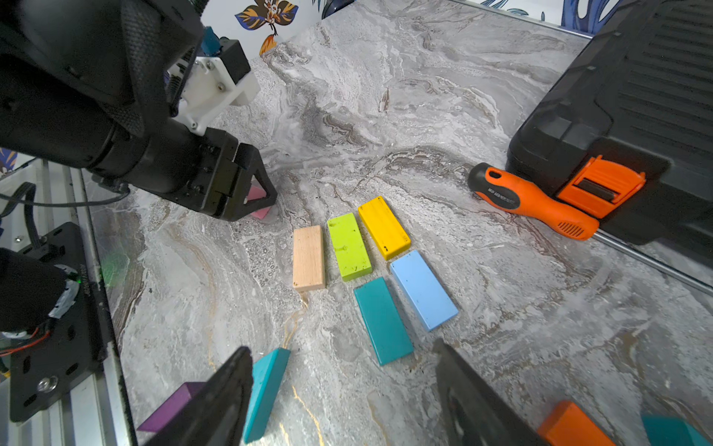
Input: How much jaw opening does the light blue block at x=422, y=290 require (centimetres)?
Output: About 2.9 centimetres, judging by the image.
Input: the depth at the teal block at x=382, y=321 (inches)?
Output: I'd estimate 8.1 inches.
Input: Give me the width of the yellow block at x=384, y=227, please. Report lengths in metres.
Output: I'd estimate 0.031 metres.
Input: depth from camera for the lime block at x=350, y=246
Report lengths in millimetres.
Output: 243 millimetres.
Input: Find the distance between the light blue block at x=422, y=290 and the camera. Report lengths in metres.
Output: Roughly 0.214 metres.
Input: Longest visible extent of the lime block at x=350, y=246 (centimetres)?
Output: I'd say 6.2 centimetres.
